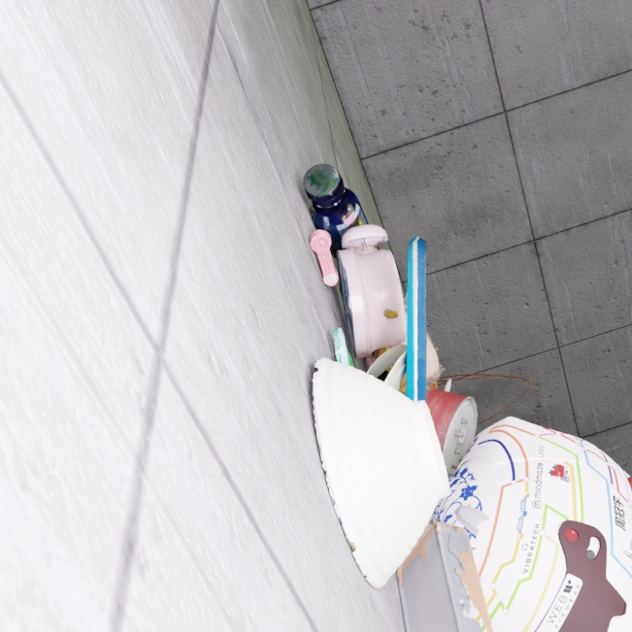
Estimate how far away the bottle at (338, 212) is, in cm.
100.0
